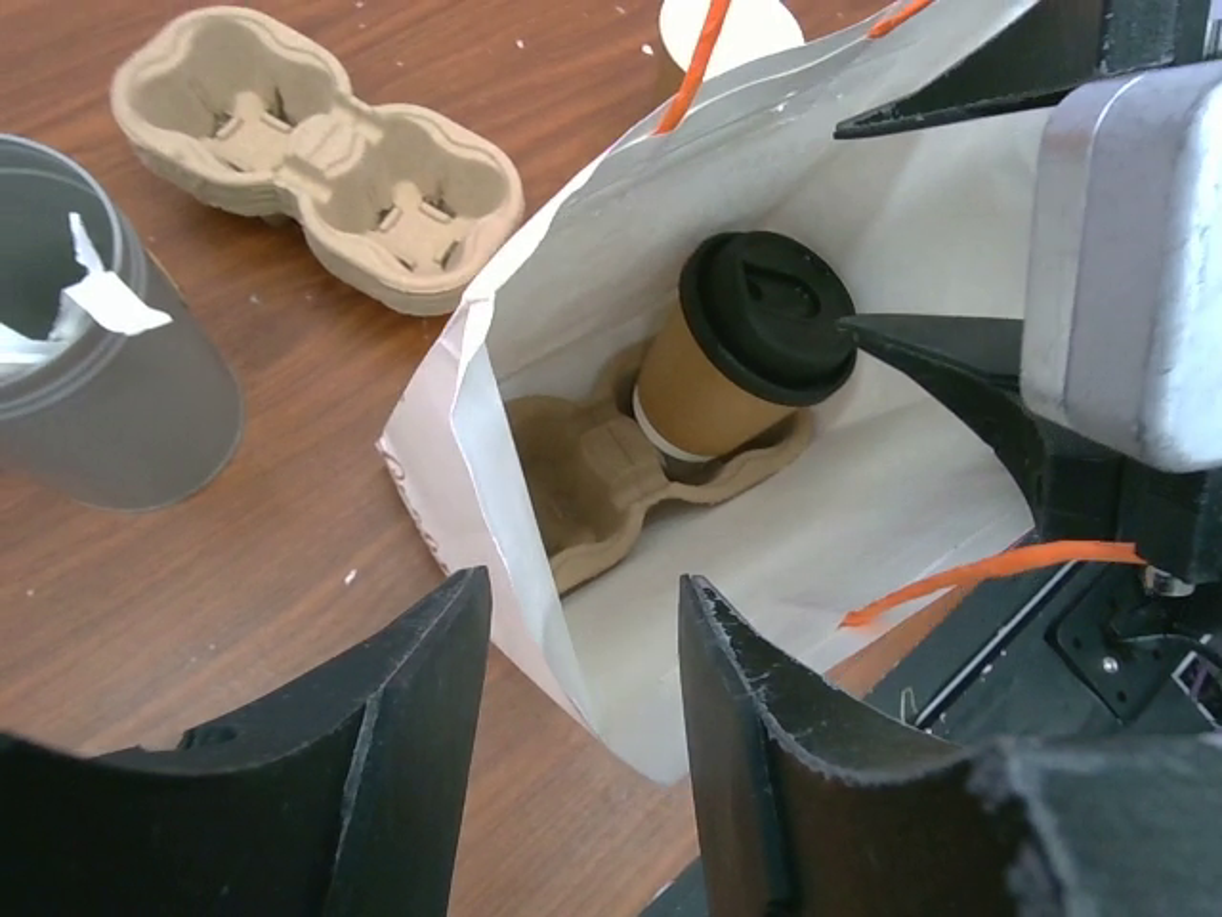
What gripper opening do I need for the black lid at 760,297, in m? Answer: Somewhere near 0.091 metres.
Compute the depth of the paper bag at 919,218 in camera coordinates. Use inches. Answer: Roughly 11.9 inches from the viewpoint.
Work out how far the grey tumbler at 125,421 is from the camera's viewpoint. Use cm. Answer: The camera is 30.6 centimetres from the grey tumbler at 125,421.
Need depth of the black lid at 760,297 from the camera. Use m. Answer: Estimated at 0.331 metres.
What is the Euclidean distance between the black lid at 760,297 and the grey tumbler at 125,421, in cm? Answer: I get 27.5 centimetres.
